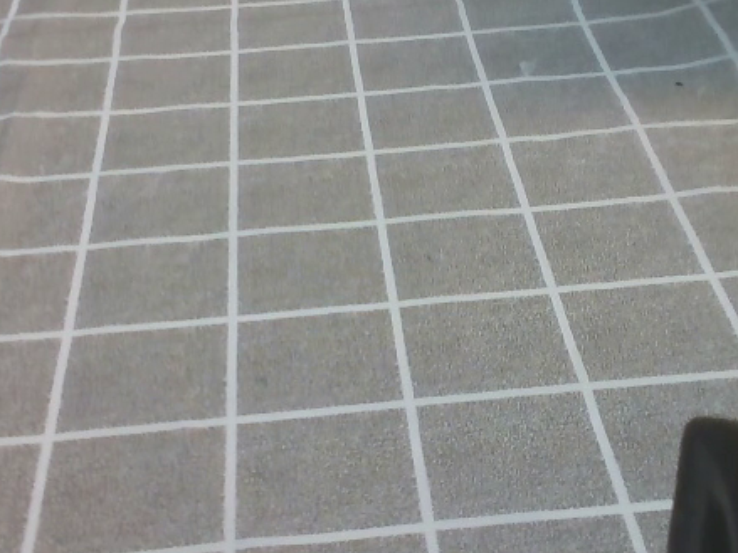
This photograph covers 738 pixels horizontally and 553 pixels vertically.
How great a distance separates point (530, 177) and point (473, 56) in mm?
86

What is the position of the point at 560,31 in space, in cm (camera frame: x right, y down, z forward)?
(8.1, -10.4, 43.5)

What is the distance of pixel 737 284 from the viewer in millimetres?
314

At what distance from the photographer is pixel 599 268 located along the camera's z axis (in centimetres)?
32.4

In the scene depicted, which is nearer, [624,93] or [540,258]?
[540,258]

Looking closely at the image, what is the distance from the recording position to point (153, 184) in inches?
14.67

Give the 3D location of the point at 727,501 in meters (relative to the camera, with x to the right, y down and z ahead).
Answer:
(0.032, 0.020, 0.090)

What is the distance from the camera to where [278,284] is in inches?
12.88

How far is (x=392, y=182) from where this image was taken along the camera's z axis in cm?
36.5

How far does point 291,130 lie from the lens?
1.289ft

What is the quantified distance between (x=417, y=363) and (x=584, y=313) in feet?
0.178

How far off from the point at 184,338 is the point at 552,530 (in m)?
0.125

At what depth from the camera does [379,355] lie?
30.1cm

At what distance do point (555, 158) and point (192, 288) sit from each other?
5.45 inches

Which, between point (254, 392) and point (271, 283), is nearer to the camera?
point (254, 392)

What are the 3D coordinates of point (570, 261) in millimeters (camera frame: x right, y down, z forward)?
(65, -5, 327)

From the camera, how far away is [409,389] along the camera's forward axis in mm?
291

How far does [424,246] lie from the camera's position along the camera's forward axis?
0.337 meters

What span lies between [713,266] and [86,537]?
0.664ft

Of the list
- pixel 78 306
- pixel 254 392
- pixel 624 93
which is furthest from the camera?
pixel 624 93

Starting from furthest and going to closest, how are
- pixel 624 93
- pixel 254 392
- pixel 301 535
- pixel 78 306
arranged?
pixel 624 93
pixel 78 306
pixel 254 392
pixel 301 535

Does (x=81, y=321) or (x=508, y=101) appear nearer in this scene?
(x=81, y=321)

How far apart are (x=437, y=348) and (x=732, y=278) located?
0.313ft
